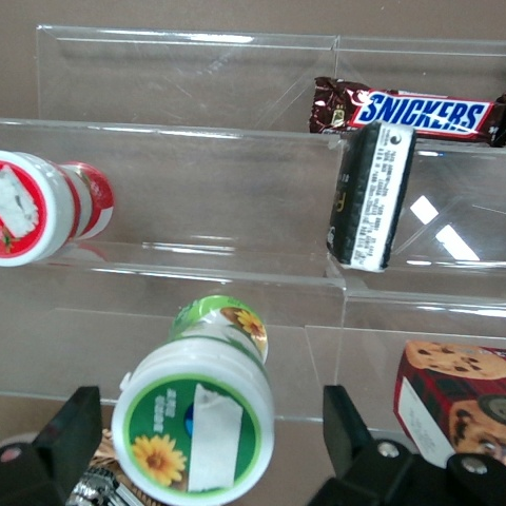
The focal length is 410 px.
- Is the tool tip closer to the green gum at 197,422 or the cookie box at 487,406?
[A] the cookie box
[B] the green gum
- [B]
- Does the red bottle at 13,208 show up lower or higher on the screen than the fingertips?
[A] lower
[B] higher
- [B]
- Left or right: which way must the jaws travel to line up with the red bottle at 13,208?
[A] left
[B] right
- [A]
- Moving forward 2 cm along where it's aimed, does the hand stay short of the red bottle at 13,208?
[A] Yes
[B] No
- [A]
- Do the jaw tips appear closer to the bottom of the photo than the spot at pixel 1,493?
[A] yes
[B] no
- [B]
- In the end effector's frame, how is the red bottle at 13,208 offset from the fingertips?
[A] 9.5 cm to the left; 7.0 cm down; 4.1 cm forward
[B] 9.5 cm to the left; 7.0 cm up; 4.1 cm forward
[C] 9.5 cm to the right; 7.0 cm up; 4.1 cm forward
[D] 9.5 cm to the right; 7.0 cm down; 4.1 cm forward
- [B]
